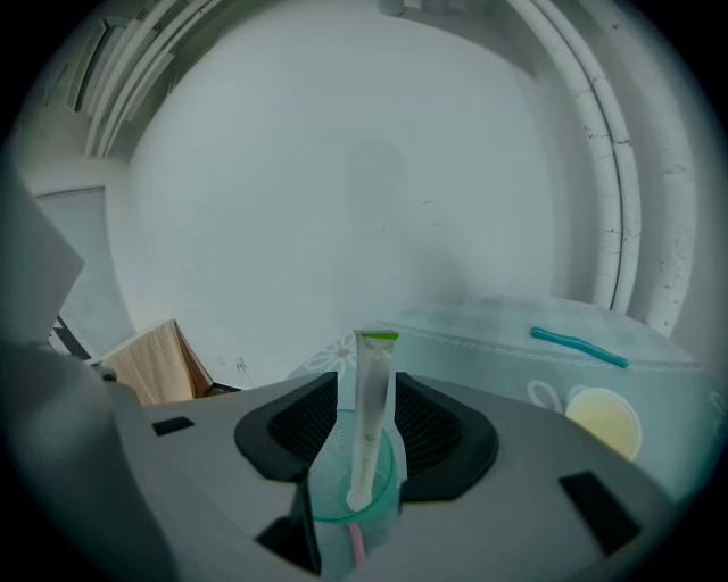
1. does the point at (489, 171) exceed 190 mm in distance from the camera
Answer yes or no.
Yes.
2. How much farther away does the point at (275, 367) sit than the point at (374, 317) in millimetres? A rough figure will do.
214 mm.
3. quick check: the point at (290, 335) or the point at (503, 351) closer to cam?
The point at (503, 351).
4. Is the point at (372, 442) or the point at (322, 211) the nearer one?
The point at (372, 442).
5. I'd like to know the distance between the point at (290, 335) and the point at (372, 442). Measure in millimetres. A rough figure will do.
763 mm.
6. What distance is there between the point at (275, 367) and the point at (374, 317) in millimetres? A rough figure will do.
678 mm.
